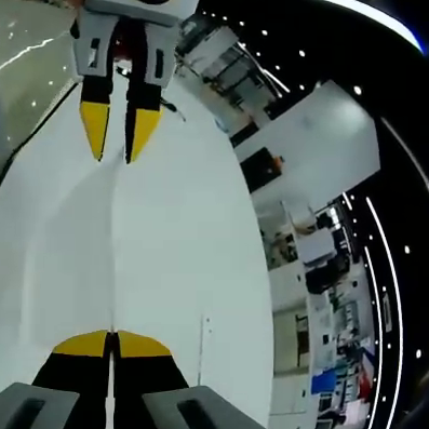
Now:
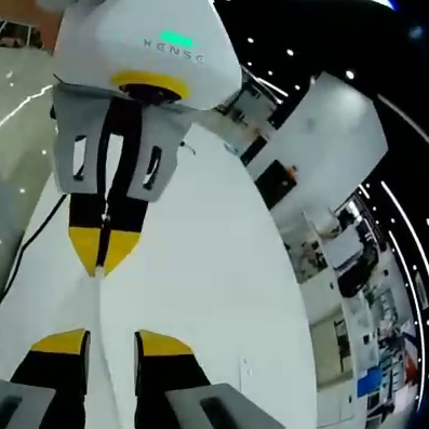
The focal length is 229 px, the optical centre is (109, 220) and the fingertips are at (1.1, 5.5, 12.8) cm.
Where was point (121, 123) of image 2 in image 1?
[127, 32]
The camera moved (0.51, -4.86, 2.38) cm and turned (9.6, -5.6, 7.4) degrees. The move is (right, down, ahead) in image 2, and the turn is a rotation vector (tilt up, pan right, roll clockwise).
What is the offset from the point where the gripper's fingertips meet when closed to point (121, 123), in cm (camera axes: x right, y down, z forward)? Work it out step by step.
Same point in image 1: (127, 32)
Lens distortion: too large to triangulate
Depth ≈ 13.3 cm
Right of the camera ≈ 0.7 cm
Down from the camera ≈ -6.0 cm
Offset = (right, down, depth) − fingertips = (0.7, -6.0, 13.3) − (1.1, 5.5, 12.8) = (-0.4, -11.5, 0.5) cm
Between the fingers? no
